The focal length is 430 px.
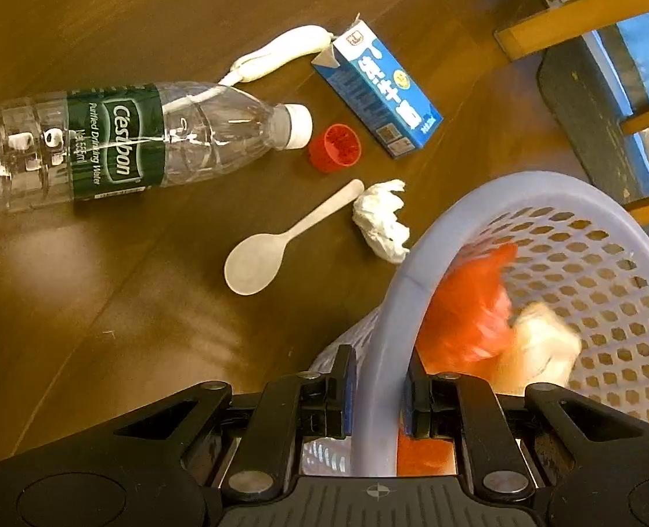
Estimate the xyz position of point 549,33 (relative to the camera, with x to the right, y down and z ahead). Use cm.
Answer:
(30.3, -32.1, 48.2)

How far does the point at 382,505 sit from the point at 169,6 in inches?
13.91

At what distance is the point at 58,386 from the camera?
8.77 inches

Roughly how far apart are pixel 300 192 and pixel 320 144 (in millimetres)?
41

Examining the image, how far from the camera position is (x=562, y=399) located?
0.08m

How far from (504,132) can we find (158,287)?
459 mm

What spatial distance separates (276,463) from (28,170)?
20.2cm

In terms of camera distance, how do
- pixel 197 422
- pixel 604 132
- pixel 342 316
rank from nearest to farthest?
pixel 197 422, pixel 342 316, pixel 604 132

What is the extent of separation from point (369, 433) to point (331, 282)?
0.24 m

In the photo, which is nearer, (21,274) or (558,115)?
(21,274)

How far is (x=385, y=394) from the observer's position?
107mm

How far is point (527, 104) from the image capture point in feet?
1.85

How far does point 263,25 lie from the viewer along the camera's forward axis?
1.084 feet

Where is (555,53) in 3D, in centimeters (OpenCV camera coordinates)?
(41.9, -39.5, 65.8)

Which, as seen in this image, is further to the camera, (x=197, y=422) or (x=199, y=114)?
(x=199, y=114)

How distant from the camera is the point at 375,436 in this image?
10.5 cm

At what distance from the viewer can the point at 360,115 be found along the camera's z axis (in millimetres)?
367

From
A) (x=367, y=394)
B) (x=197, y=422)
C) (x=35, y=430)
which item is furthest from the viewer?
(x=35, y=430)

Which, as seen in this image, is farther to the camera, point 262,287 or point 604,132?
point 604,132

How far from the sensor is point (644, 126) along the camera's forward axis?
76.6 centimetres

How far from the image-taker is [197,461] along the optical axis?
6.6 cm

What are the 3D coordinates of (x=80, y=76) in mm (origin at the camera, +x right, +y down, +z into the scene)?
(-172, -125, 245)

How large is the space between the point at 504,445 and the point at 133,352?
24.4 centimetres
